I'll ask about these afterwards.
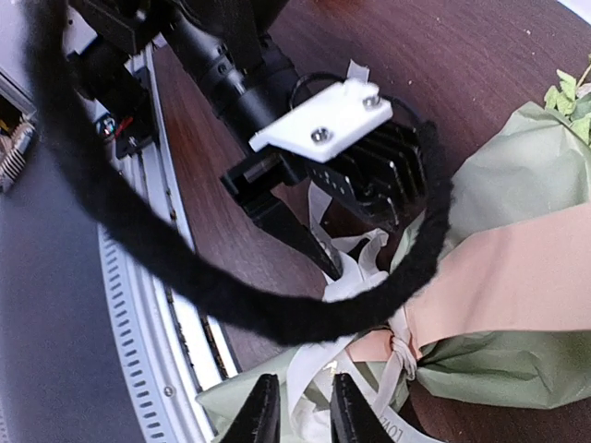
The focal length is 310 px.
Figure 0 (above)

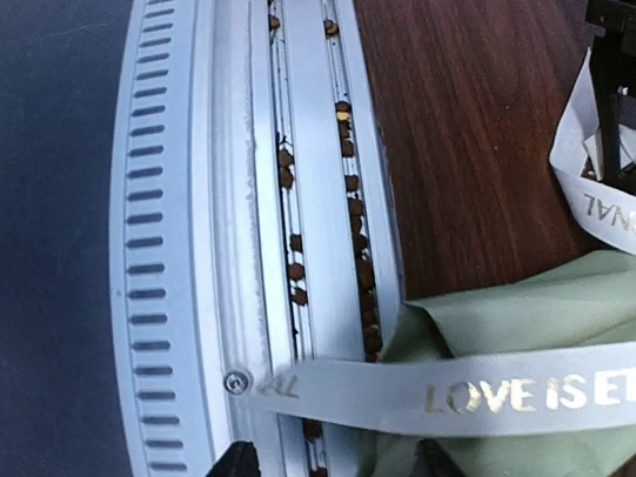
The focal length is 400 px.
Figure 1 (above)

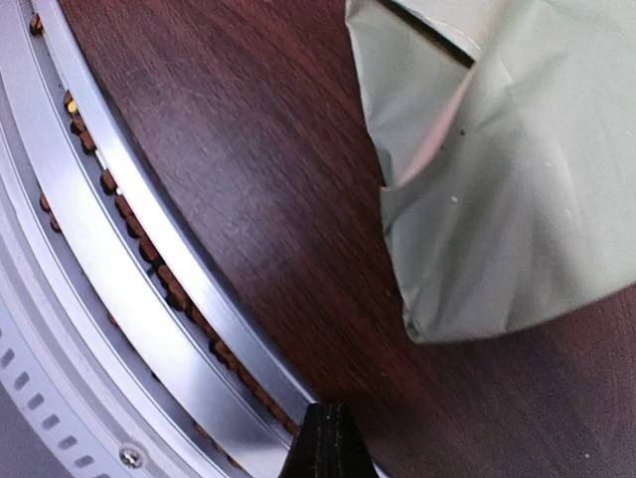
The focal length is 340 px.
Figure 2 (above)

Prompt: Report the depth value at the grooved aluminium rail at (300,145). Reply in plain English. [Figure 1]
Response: It's 18.2 cm away.

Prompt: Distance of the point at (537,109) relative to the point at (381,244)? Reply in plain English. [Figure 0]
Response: My estimate is 19.4 cm.

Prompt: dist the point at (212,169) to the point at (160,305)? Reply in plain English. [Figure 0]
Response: I get 15.7 cm.

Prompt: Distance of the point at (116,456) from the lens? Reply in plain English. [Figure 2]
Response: Depth: 9.9 cm.

